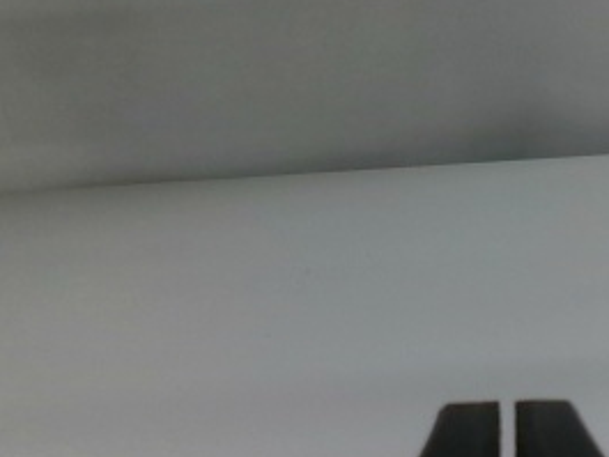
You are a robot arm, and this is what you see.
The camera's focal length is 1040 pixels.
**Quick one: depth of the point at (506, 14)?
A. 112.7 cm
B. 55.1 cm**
B

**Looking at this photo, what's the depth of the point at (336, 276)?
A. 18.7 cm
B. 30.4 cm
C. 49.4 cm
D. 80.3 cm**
C

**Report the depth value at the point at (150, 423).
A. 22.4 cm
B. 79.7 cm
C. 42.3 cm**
C

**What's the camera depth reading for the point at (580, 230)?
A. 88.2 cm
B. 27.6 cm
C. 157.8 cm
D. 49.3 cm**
D

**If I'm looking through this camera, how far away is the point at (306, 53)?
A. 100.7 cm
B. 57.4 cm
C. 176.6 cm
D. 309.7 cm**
B

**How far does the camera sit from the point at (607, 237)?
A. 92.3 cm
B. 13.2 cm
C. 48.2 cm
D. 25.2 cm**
C

